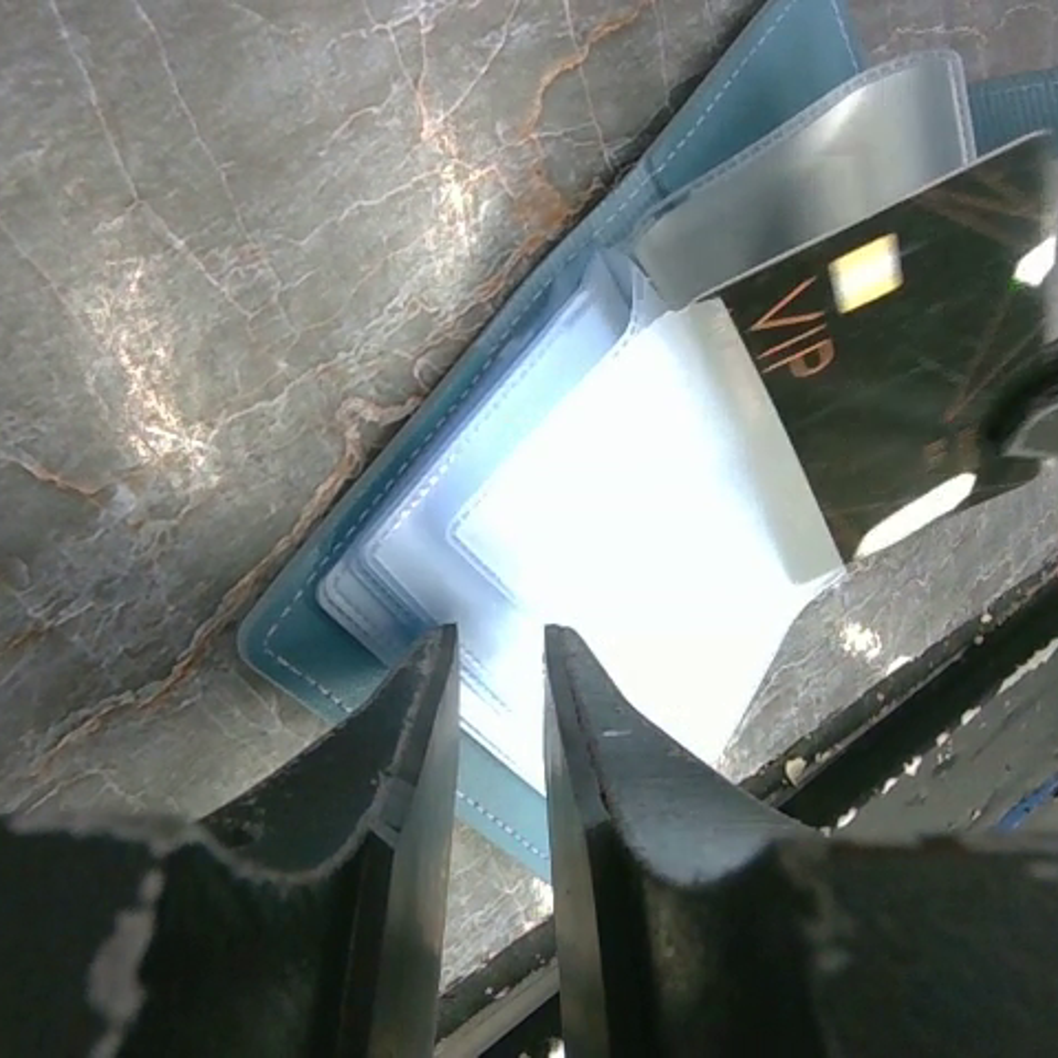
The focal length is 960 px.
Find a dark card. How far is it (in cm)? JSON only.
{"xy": [895, 318], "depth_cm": 14.8}
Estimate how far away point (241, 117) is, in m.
0.119
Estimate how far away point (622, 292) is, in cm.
15.0
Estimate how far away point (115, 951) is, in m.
0.031
